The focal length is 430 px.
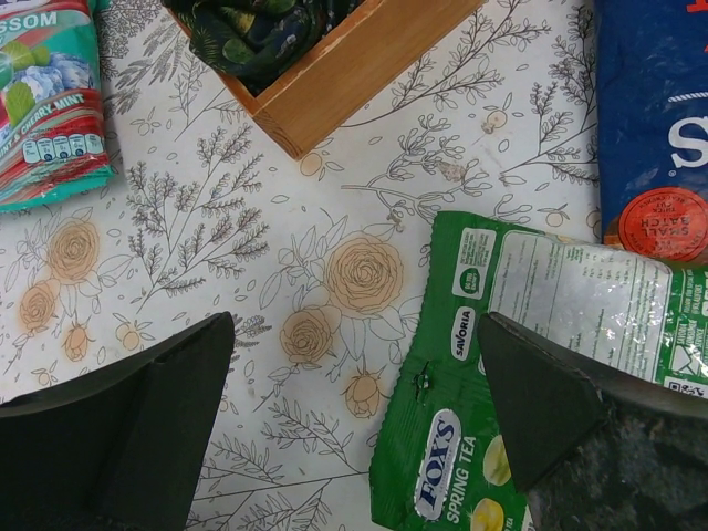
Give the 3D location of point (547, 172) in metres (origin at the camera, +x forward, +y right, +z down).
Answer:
(0.194, 0.085, -0.044)

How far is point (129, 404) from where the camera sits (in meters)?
0.083

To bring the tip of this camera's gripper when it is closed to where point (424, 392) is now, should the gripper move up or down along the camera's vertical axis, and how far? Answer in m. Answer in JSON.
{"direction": "down", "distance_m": 0.034}

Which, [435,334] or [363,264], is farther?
[363,264]

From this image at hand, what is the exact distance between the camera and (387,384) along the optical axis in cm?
19.8

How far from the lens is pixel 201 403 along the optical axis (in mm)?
120

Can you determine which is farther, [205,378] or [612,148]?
[612,148]

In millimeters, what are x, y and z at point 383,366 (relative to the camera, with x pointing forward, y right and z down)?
(200, 12, 44)

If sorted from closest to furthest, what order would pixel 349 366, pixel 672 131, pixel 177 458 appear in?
pixel 177 458 → pixel 672 131 → pixel 349 366

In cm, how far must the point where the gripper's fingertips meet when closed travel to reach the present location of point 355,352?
5.9

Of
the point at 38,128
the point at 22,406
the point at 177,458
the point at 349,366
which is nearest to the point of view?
the point at 22,406

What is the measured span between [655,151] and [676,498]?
0.147 metres

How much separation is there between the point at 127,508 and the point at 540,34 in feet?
0.787

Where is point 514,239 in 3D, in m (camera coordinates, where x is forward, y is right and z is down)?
(0.170, 0.062, -0.012)

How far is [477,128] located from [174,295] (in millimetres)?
180

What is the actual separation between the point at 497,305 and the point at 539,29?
13.9cm

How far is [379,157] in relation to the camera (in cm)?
21.7

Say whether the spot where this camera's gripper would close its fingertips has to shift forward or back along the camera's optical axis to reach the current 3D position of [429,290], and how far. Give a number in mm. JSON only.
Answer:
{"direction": "forward", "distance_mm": 46}

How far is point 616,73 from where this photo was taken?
0.568 feet

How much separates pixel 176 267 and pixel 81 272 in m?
0.067

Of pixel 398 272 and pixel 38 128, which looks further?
pixel 38 128

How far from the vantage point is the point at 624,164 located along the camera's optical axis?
0.170 meters

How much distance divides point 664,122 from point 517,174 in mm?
57

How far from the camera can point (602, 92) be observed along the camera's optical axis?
7.01 inches

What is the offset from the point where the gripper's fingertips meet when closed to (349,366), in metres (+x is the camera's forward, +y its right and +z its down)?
(0.055, -0.003, 0.027)

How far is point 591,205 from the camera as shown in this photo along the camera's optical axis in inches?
7.38

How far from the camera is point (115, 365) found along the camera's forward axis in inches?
3.83
